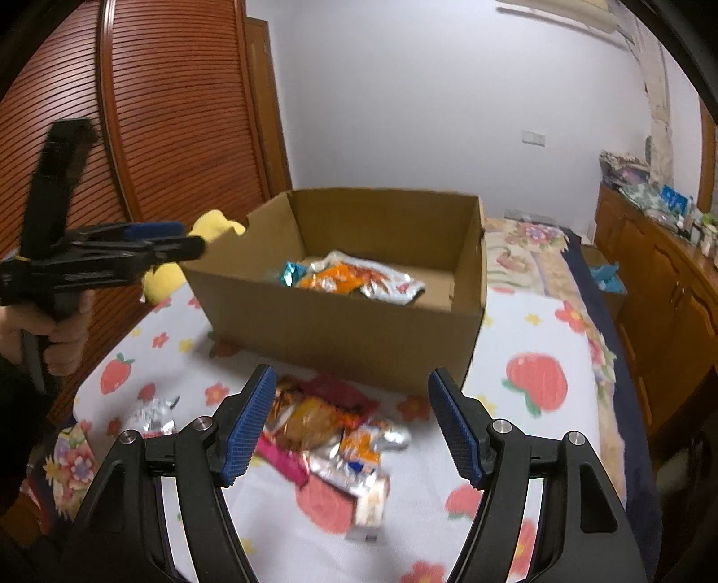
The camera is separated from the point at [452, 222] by 35.4 cm.
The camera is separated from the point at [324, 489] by 18.6 cm.
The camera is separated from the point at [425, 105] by 152.2 cm.
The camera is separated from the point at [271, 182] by 128.0 cm.
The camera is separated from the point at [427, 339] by 18.9 cm.
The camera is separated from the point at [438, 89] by 141.7 cm.
